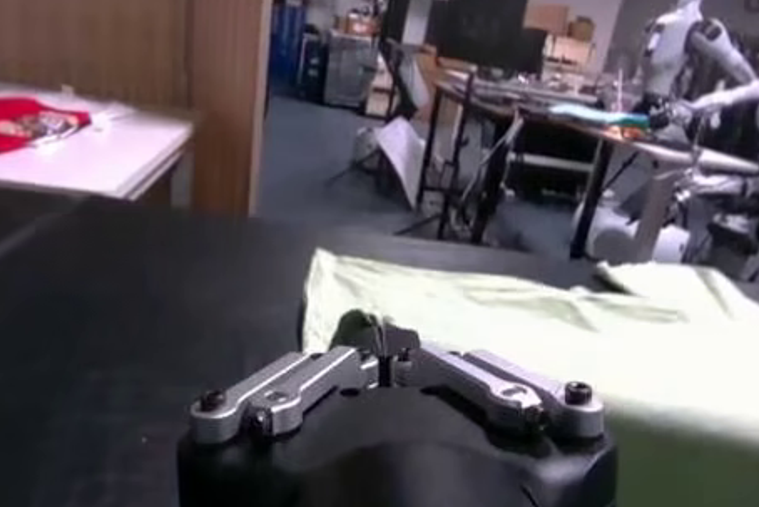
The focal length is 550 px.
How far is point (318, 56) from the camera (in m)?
6.931
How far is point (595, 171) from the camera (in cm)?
240.9
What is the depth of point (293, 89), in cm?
717.7
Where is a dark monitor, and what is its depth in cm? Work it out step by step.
Pixel: (487, 4)
Opposite edges: (447, 14), (521, 30)
Span in pixels = √((521 - 447)² + (30 - 14)²) = 76 px
Physical span ≈ 30.1 cm
Distance = focal length × physical span / span in pixels = 550 × 30.1 / 76 = 217.8 cm
